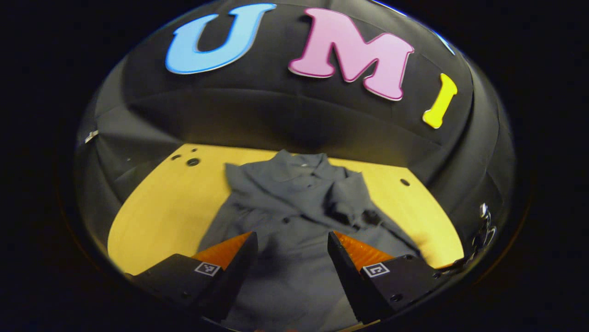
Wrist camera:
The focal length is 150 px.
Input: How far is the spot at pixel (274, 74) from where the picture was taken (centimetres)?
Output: That's 31.0 centimetres.
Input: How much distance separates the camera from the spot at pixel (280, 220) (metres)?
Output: Approximately 0.279 metres.
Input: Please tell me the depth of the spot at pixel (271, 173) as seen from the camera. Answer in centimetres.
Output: Close to 44.3 centimetres.
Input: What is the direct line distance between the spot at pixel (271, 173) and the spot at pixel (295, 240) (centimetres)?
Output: Best guess: 25.1 centimetres.
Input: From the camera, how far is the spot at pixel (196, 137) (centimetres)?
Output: That's 48.0 centimetres.
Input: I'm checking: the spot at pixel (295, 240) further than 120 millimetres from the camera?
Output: Yes
